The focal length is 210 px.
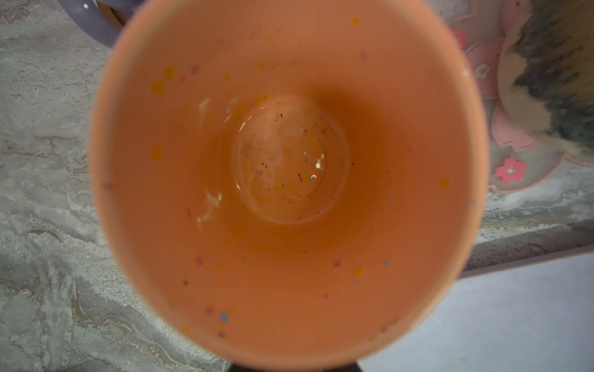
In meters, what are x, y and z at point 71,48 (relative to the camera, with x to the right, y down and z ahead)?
(-0.200, -0.112, 0.186)

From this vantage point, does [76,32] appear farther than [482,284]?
Yes

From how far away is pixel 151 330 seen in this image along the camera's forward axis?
8.07 inches

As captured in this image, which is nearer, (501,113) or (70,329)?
(501,113)

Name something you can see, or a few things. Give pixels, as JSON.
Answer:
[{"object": "peach-orange cup", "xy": [289, 180]}]

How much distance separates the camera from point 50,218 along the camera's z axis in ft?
0.683

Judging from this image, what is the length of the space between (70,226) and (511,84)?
0.362 metres

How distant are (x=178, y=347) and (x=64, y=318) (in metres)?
0.131

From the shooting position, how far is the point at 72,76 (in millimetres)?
188

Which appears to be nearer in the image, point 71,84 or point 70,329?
point 71,84

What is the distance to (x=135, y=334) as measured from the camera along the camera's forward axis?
0.208 metres

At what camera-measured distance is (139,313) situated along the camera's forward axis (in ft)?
0.672

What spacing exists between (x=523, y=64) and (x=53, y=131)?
0.355 m

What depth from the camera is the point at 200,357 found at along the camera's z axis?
200mm

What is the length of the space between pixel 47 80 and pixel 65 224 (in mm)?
128

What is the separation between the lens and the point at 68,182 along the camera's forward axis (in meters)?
0.201

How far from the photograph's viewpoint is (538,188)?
14.5 cm

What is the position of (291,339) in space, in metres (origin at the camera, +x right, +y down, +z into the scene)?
(-0.001, 0.041, 0.059)
